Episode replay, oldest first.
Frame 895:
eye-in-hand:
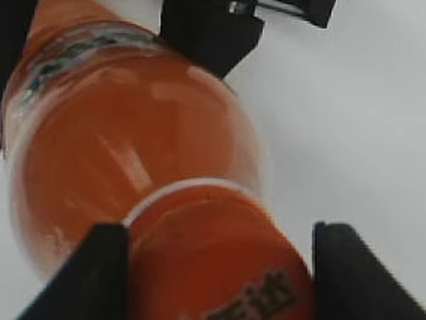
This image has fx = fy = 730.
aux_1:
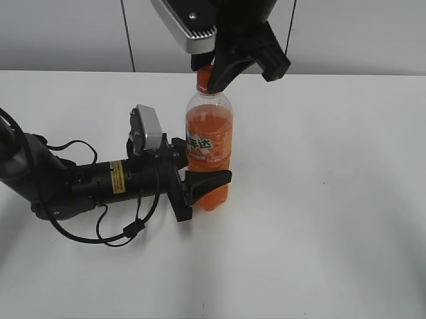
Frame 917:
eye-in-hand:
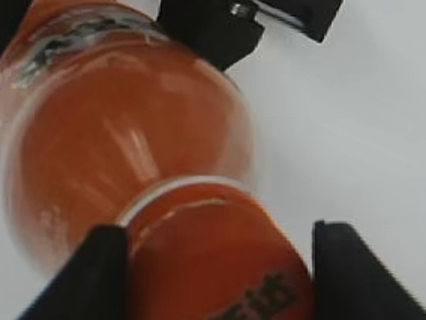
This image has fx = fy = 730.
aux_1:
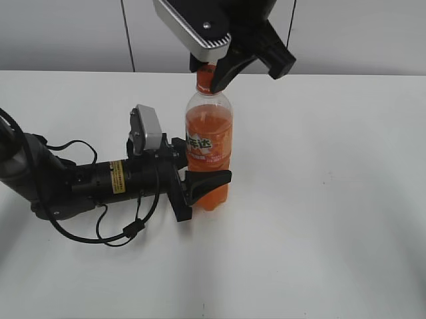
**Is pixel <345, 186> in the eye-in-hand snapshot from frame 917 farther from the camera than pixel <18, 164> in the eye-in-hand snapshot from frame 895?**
Yes.

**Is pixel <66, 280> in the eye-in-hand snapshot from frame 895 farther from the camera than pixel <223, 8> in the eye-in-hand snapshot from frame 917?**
No.

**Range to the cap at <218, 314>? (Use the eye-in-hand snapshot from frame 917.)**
4.3 inches.

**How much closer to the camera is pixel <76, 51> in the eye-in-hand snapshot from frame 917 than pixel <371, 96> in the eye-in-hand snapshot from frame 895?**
8.0 inches.

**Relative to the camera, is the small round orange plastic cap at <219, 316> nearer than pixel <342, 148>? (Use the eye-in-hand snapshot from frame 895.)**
Yes.

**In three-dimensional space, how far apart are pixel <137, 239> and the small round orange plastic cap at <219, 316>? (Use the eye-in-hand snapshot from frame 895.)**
0.7 inches.

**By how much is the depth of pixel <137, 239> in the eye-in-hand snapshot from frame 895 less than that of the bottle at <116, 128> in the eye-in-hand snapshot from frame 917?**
1.2 inches.

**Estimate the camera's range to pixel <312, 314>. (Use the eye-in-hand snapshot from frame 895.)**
4.5 inches.

